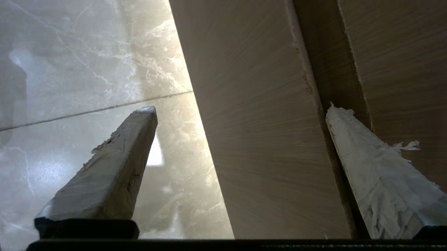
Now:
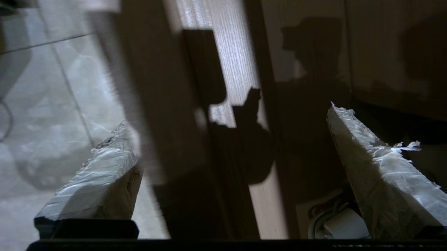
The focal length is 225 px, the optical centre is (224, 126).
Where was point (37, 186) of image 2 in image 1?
out of view
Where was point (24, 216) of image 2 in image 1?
out of view
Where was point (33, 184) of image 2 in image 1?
out of view
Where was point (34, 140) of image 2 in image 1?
out of view
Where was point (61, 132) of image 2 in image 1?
out of view
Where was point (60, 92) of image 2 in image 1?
out of view
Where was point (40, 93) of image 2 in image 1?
out of view
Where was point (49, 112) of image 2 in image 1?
out of view
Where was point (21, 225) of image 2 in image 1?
out of view
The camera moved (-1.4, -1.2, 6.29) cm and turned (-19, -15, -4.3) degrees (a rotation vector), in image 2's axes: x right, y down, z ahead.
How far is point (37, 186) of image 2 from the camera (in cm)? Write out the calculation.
Match in image 1: out of view, so can't triangulate
Depth ≈ 52.4 cm
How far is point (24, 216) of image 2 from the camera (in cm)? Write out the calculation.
Match in image 1: out of view, so can't triangulate
Depth ≈ 54.7 cm
